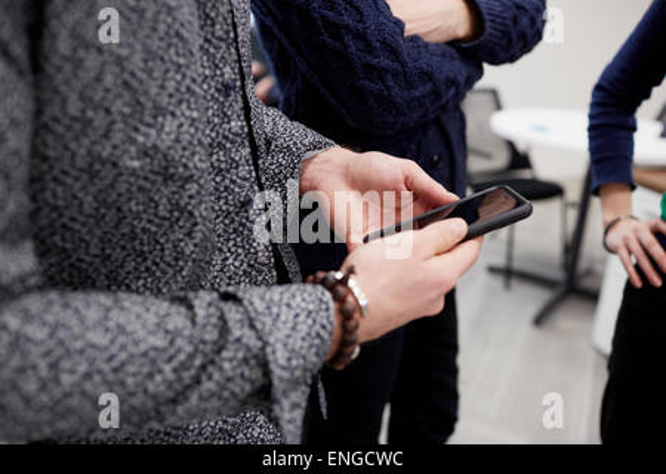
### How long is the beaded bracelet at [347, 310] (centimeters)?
7 cm.

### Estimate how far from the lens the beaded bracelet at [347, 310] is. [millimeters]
517 mm.

